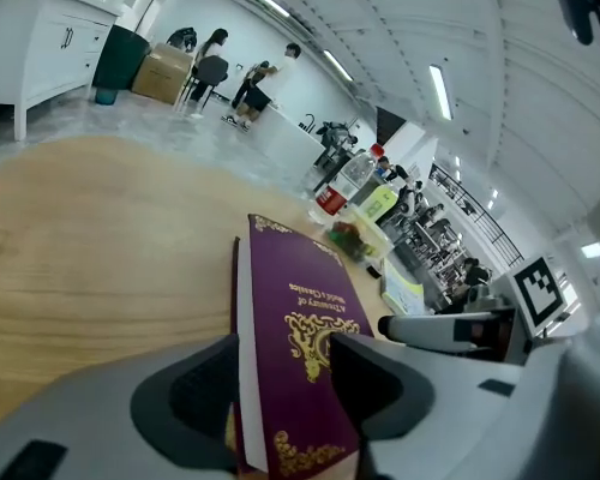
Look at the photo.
The point at (437, 249) farther than the point at (271, 108) by?
Estimated 0.602 metres.
How far is the point at (144, 229) from where the picture was taken?
0.139 metres.
What depth does the camera see the point at (237, 228) at?
About 0.236 metres.
Which would the camera see as farther away: the point at (165, 181) or the point at (252, 199)?
The point at (252, 199), I'd say.
How far away does the point at (121, 243) sit from the point where this was shot?
It's about 0.115 metres away.
